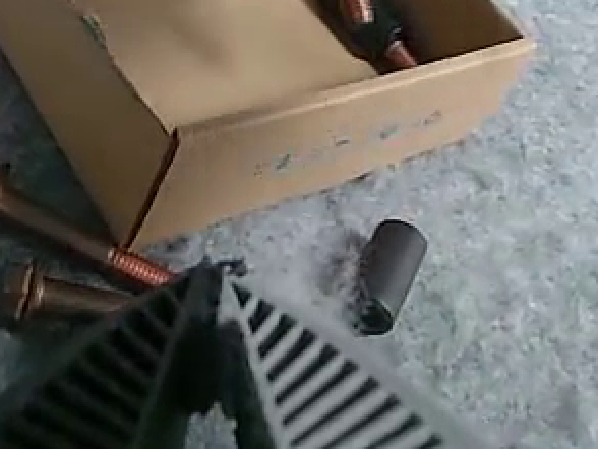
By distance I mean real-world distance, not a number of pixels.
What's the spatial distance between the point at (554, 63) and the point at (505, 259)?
Measured point to point, the point at (554, 63) and the point at (505, 259) are 4.7 inches apart.
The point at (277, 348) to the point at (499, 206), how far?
The vector from the point at (277, 348) to the point at (499, 206) has a length of 9.2 inches.
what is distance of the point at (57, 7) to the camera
The camera sees the point at (57, 7) at a depth of 9.7 inches.
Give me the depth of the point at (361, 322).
As far as I can tell, the point at (361, 322) is 10.9 inches from the camera.
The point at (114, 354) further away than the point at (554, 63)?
No
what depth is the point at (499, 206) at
The range from the camera to the point at (499, 206) is 13.1 inches.
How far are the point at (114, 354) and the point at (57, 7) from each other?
The segment joining the point at (114, 354) and the point at (57, 7) has a length of 6.3 inches.
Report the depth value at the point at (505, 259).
Measured from the camera, the point at (505, 259) is 12.5 inches away.
